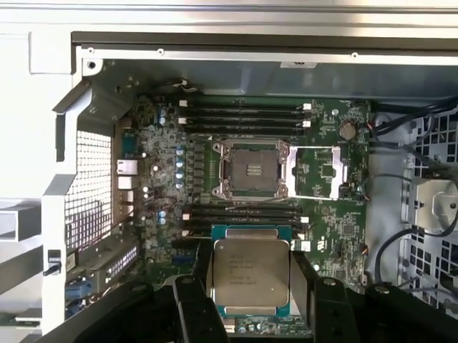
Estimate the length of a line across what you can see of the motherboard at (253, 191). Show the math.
Actual size ≈ 28.2 cm
Opposite edges: (138, 189), (364, 194)
Size in the image = √((364 − 138)² + (194 − 189)²) = 226 px
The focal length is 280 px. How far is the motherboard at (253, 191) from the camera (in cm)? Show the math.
Depth = focal length × actual size ÷ size in the image = 280 × 28.2 ÷ 226 = 34.9 cm
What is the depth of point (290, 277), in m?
0.154
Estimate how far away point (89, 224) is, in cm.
26.8
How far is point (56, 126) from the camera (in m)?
0.218
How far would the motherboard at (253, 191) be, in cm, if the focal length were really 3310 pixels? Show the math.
Depth = focal length × actual size ÷ size in the image = 3310 × 28.2 ÷ 226 = 413.0 cm
